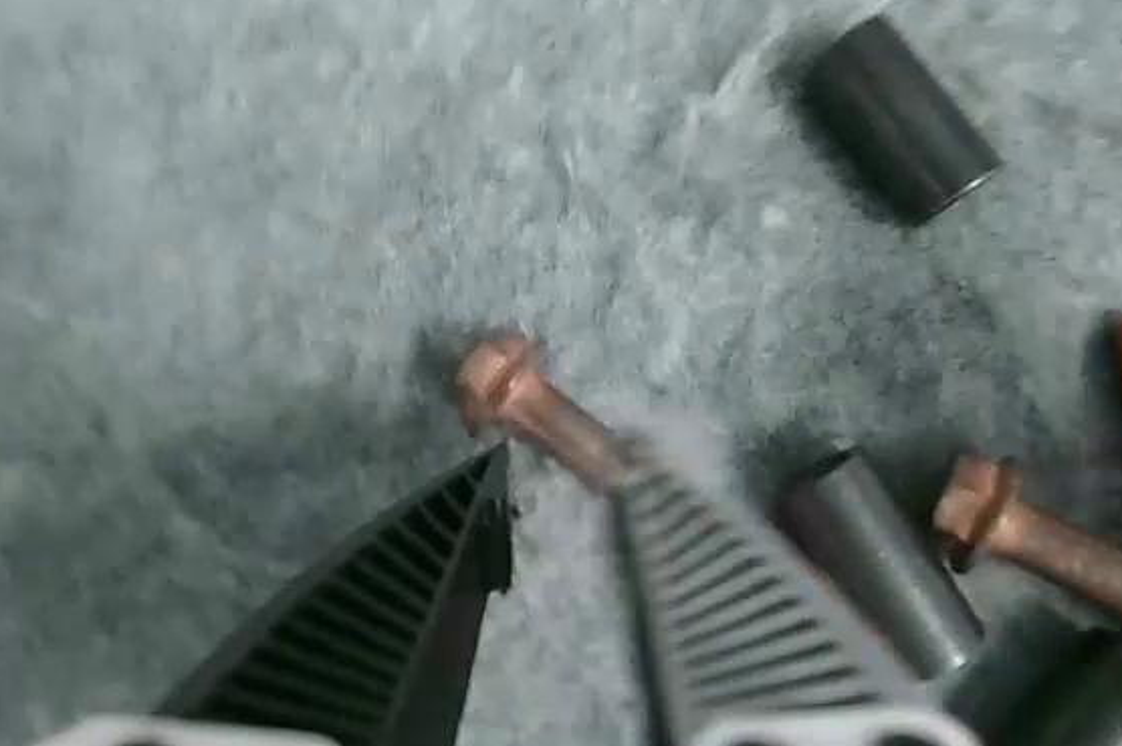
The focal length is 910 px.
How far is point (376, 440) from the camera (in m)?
0.155
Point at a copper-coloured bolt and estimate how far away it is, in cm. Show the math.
Location: (505, 392)
Edges: (473, 354), (590, 487)
Apparent size = sqrt((590 - 473)**2 + (487 - 354)**2) = 177 px
Physical size ~ 2.9 cm
Distance from the camera = focal length * physical size / apparent size = 910 * 2.9 / 177 = 14.9 cm
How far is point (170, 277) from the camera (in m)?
0.162
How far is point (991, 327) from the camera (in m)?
0.157
